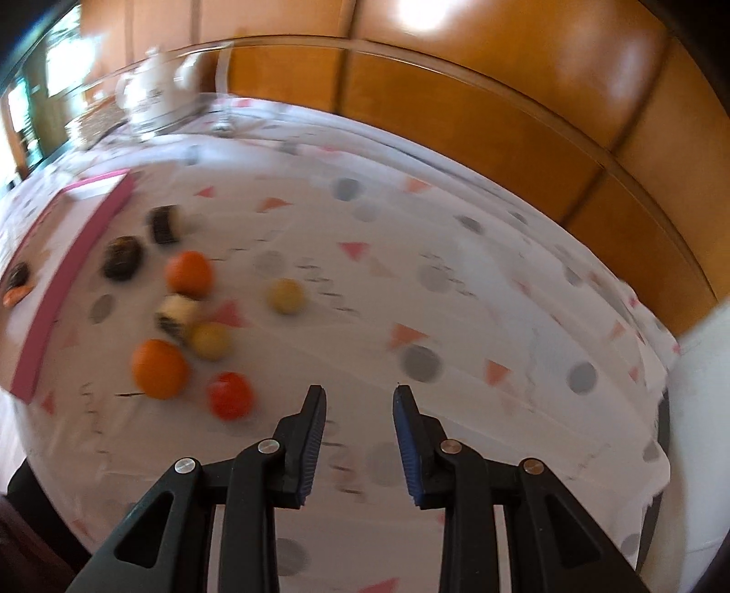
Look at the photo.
Of the spot at <359, 130> and the small red round fruit located at <231, 395>, the more distant from the viewpoint is the spot at <359, 130>.
Relative to the camera, the spot at <191, 110> sits at a depth of 35 centimetres.
The spot at <424, 292> and the small red round fruit located at <231, 395> are 18 centimetres apart.
Looking through the camera, the spot at <153, 204> is about 24 centimetres away.
Measured from the camera, the spot at <322, 548> is 13 centimetres away.
